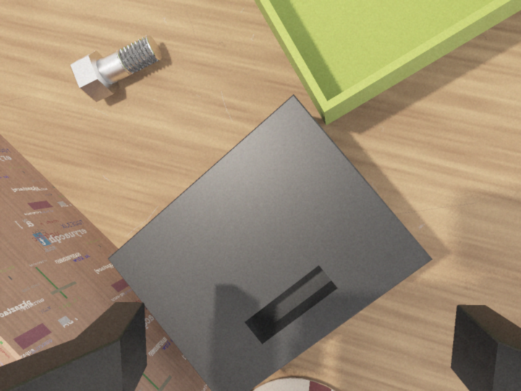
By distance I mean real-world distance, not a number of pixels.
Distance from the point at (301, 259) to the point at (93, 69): 12.3 cm
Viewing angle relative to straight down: 11 degrees
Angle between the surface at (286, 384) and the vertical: 0 degrees
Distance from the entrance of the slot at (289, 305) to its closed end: 1.4 cm
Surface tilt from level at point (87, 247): 90 degrees
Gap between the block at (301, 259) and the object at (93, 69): 6.0 cm
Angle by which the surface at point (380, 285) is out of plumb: 90 degrees
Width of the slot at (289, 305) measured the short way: 1.0 cm
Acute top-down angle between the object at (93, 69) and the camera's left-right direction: 22 degrees
